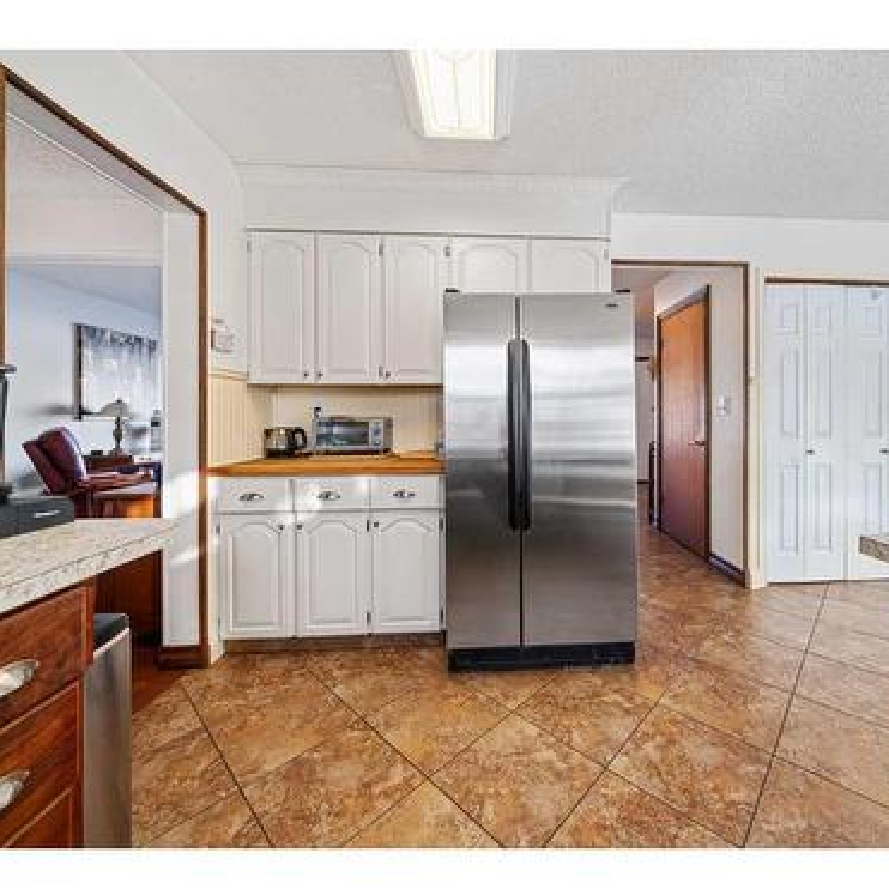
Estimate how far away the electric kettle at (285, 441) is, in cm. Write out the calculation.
Endpoints: (262, 441), (307, 441)
Physical span ≈ 26.0 cm
Span in the image = 307 - 262 = 45 px
Focal length ≈ 510 px
Distance from the camera = focal length * physical span / span in the image = 510 * 26.0 / 45 = 294.7 cm
